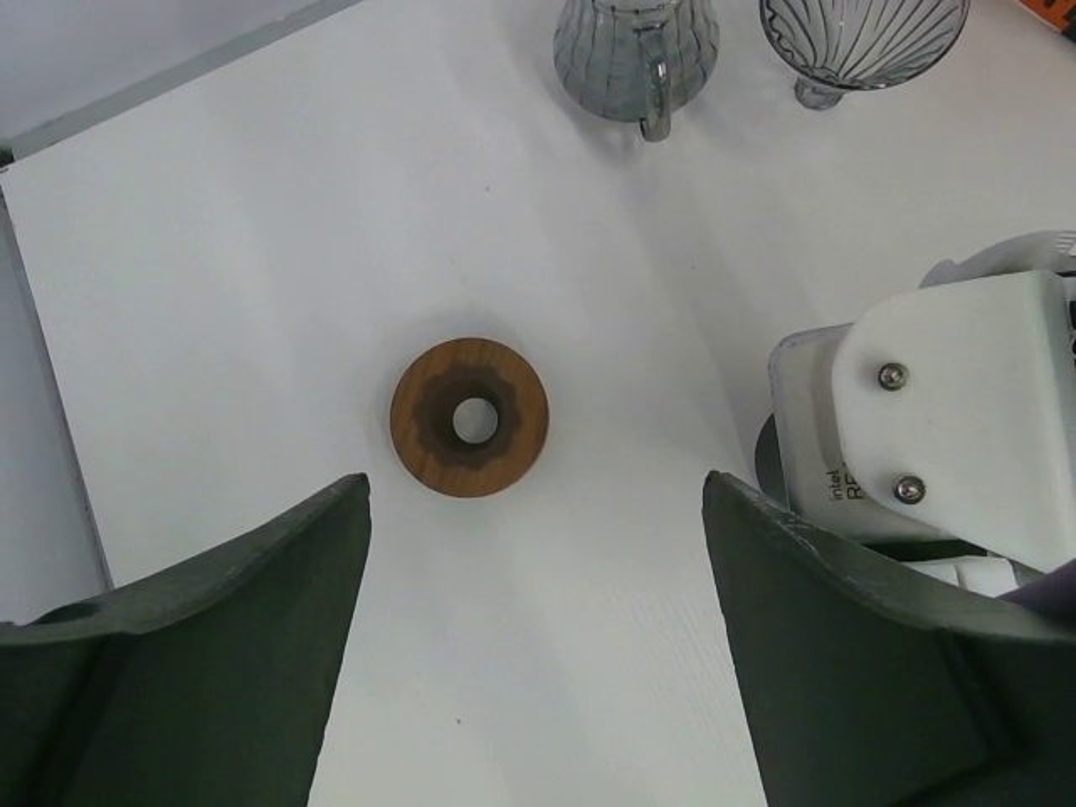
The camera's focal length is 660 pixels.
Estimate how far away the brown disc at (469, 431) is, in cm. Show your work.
True size: about 9.8 cm
Endpoints: (469, 338), (469, 496)
Size in pixels = 496 - 338 = 158 px
Distance from the camera = focal length * true size / size in pixels = 660 * 9.8 / 158 = 40.9 cm
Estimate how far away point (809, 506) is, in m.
0.124
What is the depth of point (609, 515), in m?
0.413
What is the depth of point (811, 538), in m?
0.102
